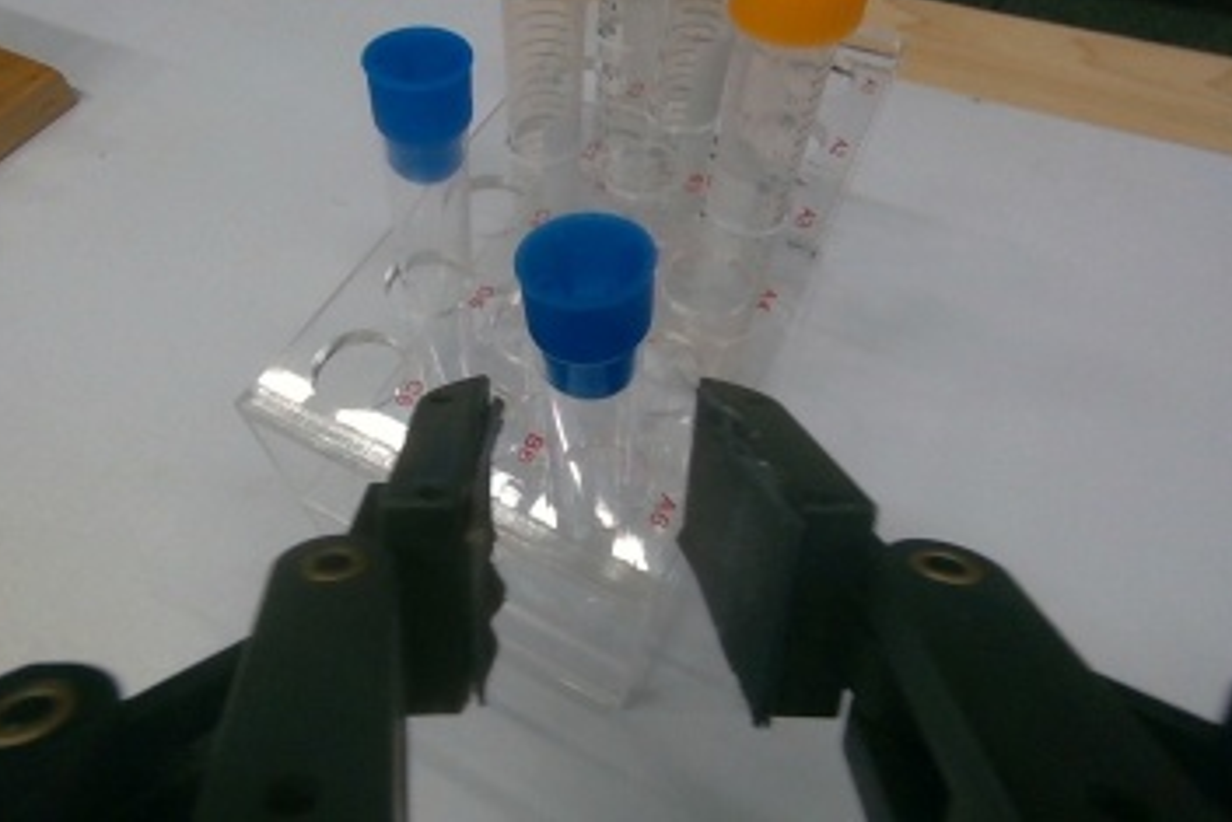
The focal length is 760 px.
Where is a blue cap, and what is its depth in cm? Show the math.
Position in the image: (586, 253)
Endpoints: (586, 215), (586, 397)
Span in pixels = 397 - 215 = 182 px
Physical span ~ 1.9 cm
Depth = focal length * physical span / span in pixels = 760 * 1.9 / 182 = 7.9 cm
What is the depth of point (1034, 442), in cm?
20.3
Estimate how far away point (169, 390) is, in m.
0.227
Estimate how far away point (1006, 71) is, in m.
0.317
